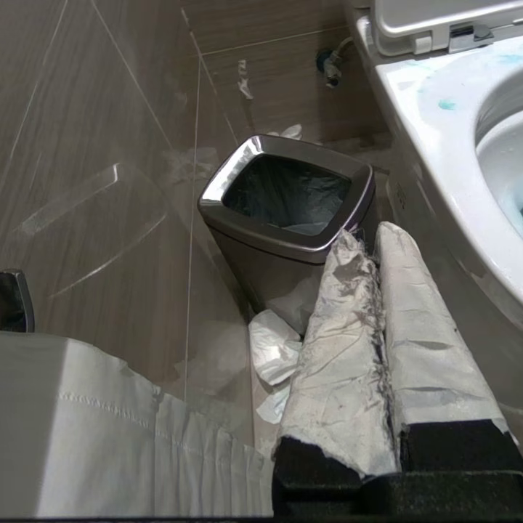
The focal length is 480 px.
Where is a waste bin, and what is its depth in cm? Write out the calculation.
Position in the image: (288, 193)
Opposite edges: (238, 281), (334, 151)
Size in pixels = √((334 - 238)² + (281 - 151)²) = 162 px
True size ≈ 24.0 cm
Distance = focal length · true size / size in pixels = 480 · 24.0 / 162 = 71.1 cm
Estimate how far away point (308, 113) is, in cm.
107.1
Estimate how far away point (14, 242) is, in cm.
28.6
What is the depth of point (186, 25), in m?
0.888
